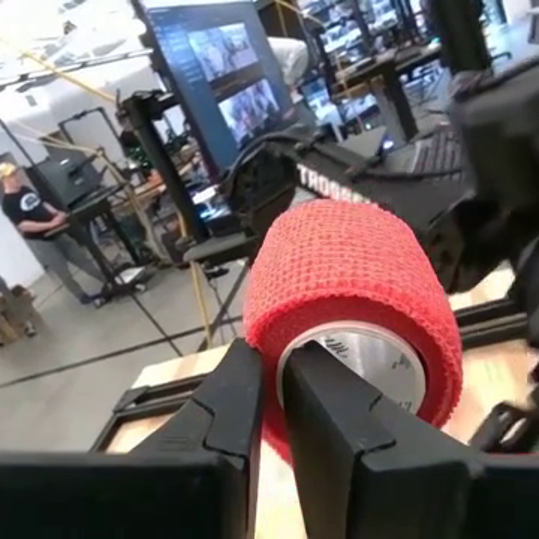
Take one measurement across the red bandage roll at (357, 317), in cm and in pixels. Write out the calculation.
True size ≈ 4.4 cm
Edge pixels: (251, 346), (445, 295)
Apparent size = √((445 − 251)² + (346 − 295)²) = 201 px
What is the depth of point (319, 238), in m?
0.111
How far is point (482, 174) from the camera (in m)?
0.274
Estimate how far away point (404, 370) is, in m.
0.098
